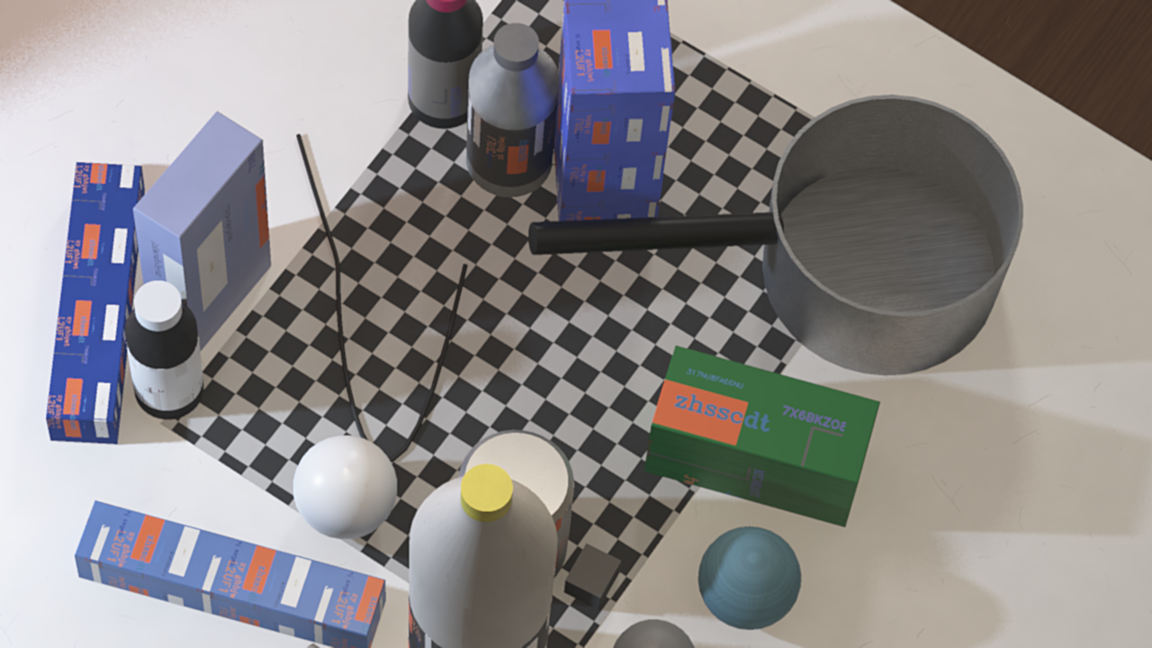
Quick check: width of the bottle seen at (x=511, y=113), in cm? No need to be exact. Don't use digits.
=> Six centimetres.
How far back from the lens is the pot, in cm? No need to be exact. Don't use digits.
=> Two hundred forty-four centimetres.
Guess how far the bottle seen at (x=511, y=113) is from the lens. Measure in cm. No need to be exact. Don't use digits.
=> Two hundred thirty-five centimetres.
